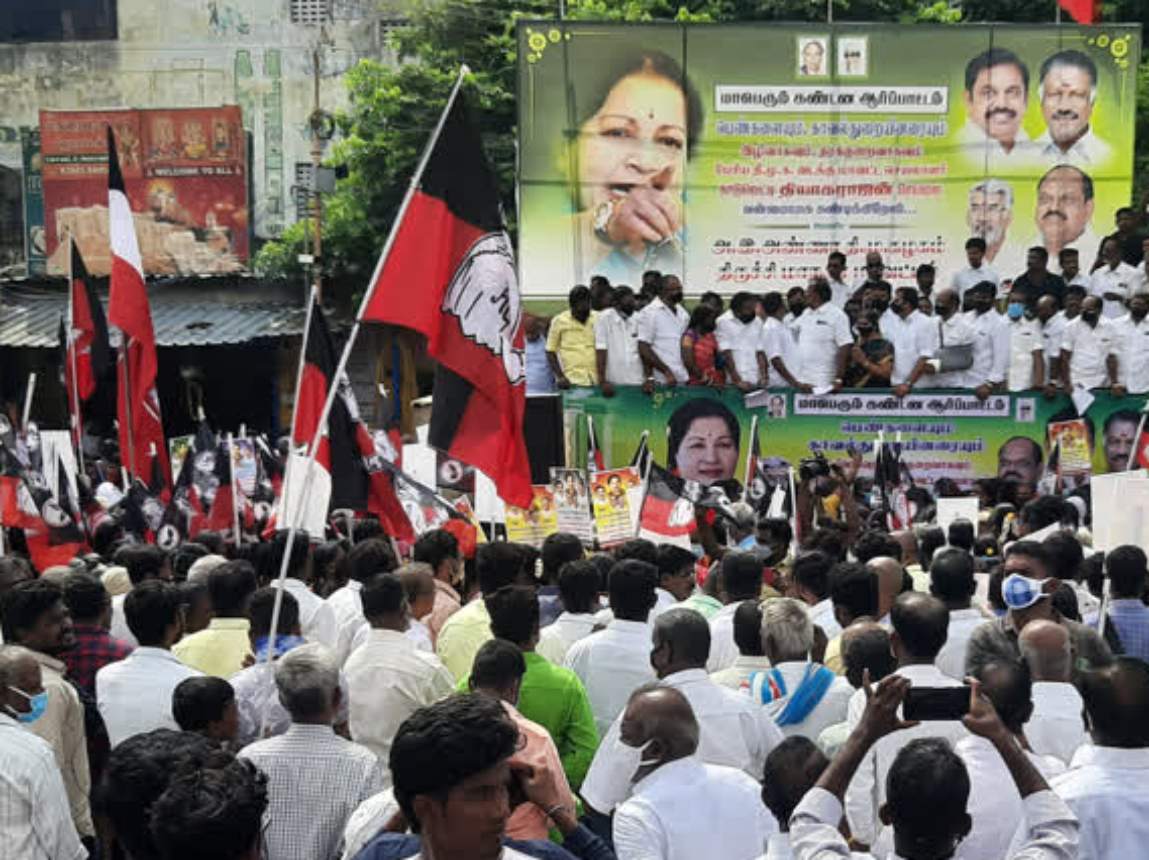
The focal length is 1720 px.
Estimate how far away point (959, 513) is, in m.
11.17
